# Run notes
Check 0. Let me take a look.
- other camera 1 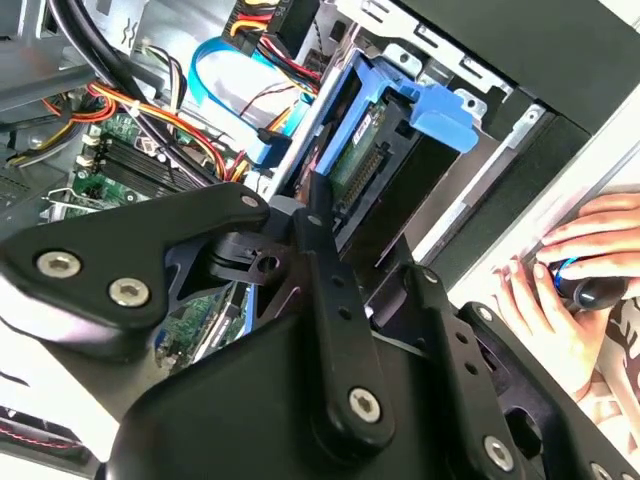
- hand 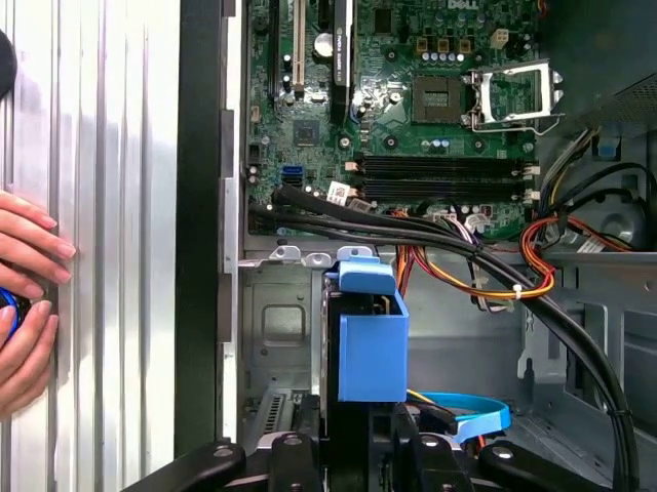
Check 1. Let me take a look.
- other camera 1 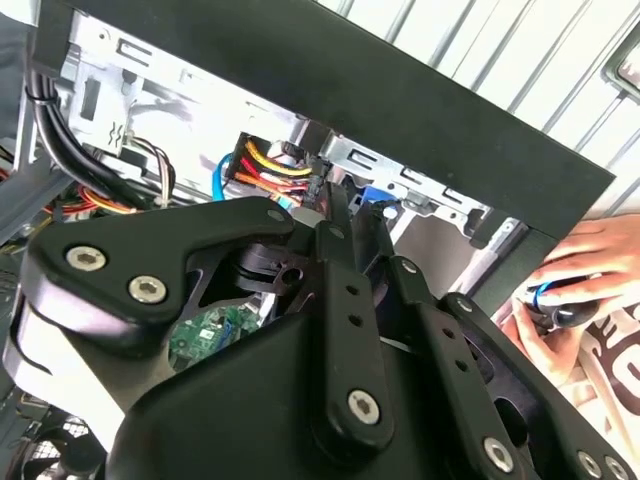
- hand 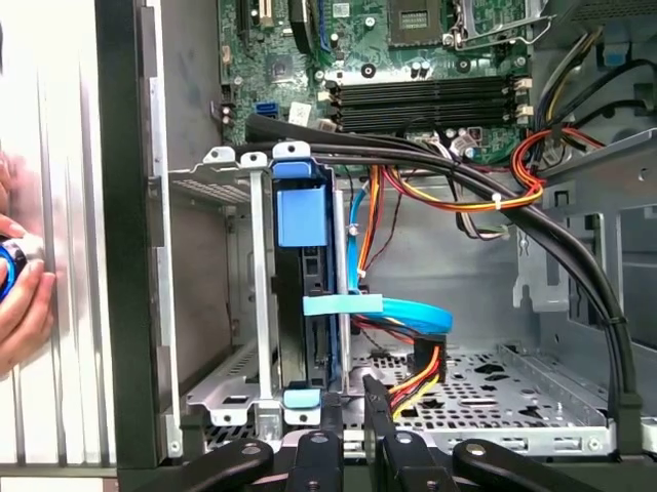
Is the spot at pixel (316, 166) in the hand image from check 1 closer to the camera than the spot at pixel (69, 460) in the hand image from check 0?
Yes.
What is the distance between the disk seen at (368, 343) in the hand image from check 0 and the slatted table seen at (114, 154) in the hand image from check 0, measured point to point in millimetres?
Around 327 millimeters.
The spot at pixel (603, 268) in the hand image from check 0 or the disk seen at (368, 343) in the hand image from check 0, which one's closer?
The disk seen at (368, 343) in the hand image from check 0.
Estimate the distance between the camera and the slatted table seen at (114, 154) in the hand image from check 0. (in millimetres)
Around 354 millimeters.
